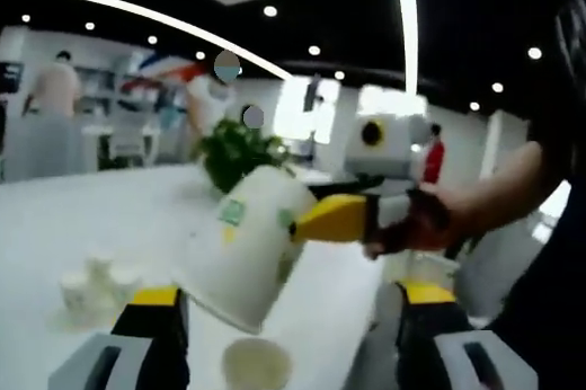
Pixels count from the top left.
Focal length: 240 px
Is the tilted paper cup @ (x=241, y=258)'s width bigger than 1 inch? -> yes
How far away from the viewer does the upright open cup @ (x=256, y=368) sit? (Unit: inches) No need to be exact. Tell me briefly. -> 8 inches.
Measure how far the tilted paper cup @ (x=241, y=258) and the upright open cup @ (x=256, y=368) are from each other. (Unit: inches) No need to be exact. Tell me briefly. -> Looks like 7 inches.
